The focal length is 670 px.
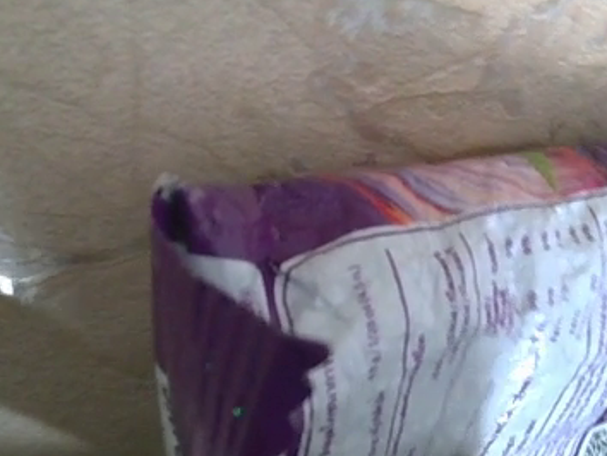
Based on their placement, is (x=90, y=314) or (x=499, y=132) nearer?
(x=90, y=314)

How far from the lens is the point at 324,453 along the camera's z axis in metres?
0.064

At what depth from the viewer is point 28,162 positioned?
2.59 inches

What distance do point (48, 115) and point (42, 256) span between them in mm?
16

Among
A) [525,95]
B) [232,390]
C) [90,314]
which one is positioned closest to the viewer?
[232,390]

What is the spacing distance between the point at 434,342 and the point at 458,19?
0.043 meters

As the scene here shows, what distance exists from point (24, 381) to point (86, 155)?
1.15 inches

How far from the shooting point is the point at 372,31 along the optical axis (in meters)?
0.080

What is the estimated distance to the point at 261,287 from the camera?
5.7 cm

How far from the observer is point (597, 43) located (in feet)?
0.344

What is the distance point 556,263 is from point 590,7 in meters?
0.043

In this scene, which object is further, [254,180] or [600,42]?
[600,42]

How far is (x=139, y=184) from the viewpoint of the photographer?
74mm

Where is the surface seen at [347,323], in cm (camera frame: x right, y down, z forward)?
(0.4, 0.9, 6.0)

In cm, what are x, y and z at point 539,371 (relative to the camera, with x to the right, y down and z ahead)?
(3.0, 1.8, 8.2)

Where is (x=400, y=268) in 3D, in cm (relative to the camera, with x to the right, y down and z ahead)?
(1.0, 0.4, 6.6)

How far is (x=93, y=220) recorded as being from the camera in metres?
0.073

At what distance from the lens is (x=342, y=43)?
79 millimetres

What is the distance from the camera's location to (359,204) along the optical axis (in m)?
0.067

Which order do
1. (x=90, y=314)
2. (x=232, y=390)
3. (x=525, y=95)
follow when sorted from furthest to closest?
(x=525, y=95) → (x=90, y=314) → (x=232, y=390)

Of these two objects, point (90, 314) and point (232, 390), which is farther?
point (90, 314)
